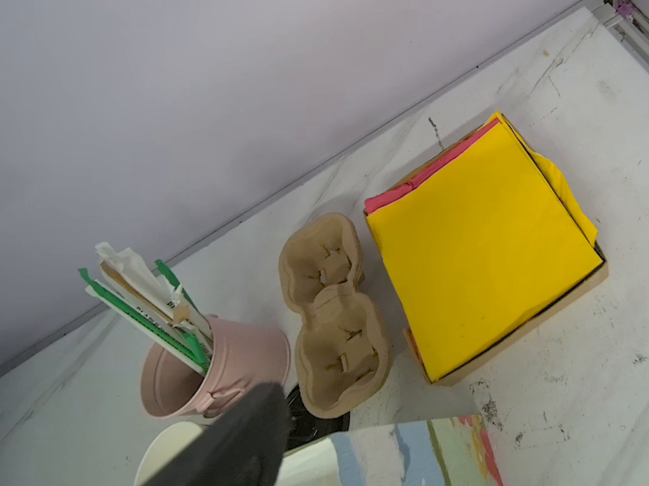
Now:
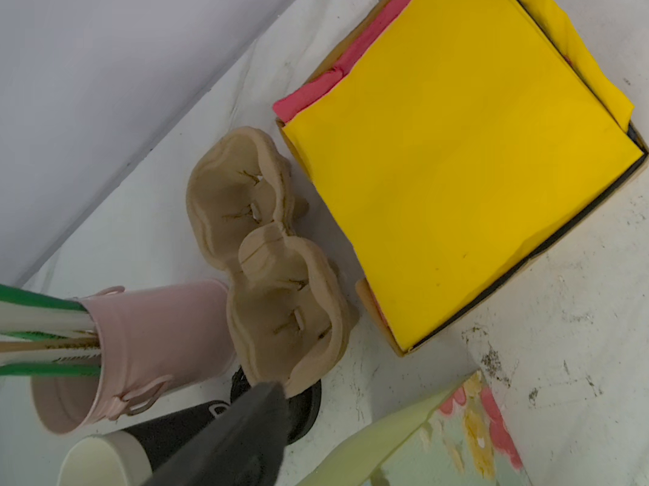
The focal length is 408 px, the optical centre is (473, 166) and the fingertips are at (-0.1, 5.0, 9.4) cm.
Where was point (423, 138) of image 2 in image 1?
[463, 236]
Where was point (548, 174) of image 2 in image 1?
[543, 269]
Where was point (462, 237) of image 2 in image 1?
[482, 304]
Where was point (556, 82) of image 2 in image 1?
[552, 212]
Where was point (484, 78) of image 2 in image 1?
[508, 204]
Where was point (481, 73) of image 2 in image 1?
[506, 200]
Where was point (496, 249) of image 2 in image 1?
[505, 314]
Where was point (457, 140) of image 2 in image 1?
[486, 240]
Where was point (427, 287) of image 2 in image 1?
[454, 337]
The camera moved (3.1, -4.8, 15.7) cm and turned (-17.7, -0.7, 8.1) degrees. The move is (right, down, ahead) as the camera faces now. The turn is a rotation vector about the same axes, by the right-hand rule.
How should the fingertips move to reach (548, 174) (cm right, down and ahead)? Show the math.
Match in image 1: (543, 269)
Lens distortion: small, but non-square pixels can throw off triangulation
Depth by eye: about 26.5 cm
Right of the camera = (x - centre x) * depth / focal length = (548 - 473) * 26.5 / 408 = 4.9 cm
Down from the camera = (y - centre y) * depth / focal length = (174 - 166) * 26.5 / 408 = 0.5 cm
From the fingertips = (right, down, depth) - fingertips = (4.9, 0.5, 26.5) - (-0.1, 5.0, 9.4) = (5.0, -4.5, 17.1) cm
If I closed now, would that point be between the fingertips? no
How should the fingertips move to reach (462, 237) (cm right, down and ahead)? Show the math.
Match in image 1: (482, 304)
Lens distortion: small, but non-square pixels can throw off triangulation
Depth by eye: about 28.2 cm
Right of the camera: about -0.8 cm
Down from the camera: about 4.6 cm
From the fingertips = (right, down, depth) - fingertips = (-0.8, 4.6, 28.2) - (-0.1, 5.0, 9.4) = (-0.7, -0.4, 18.8) cm
If I closed now, would that point be between the fingertips? no
